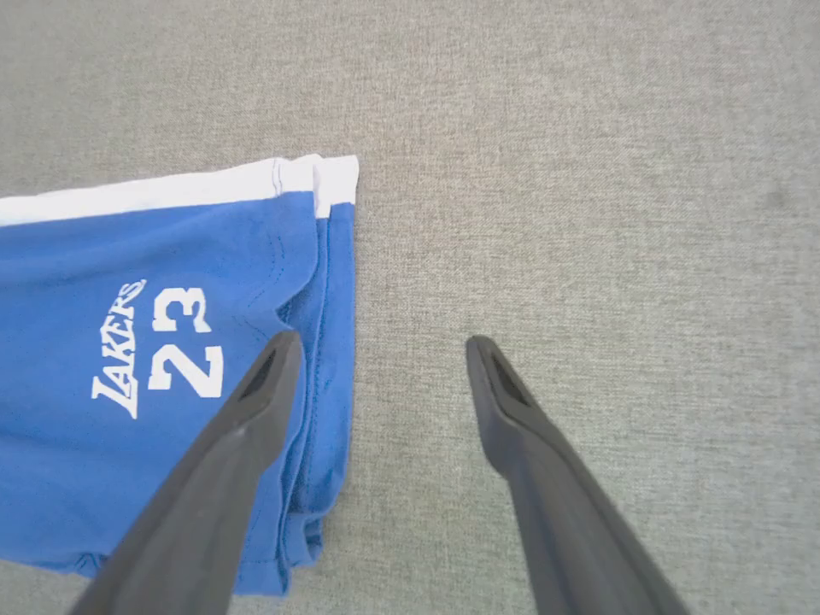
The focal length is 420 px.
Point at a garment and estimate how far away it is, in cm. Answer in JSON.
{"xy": [49, 323], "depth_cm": 17.2}
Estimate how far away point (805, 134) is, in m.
0.14
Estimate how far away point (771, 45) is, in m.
0.15
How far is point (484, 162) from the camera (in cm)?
16.0
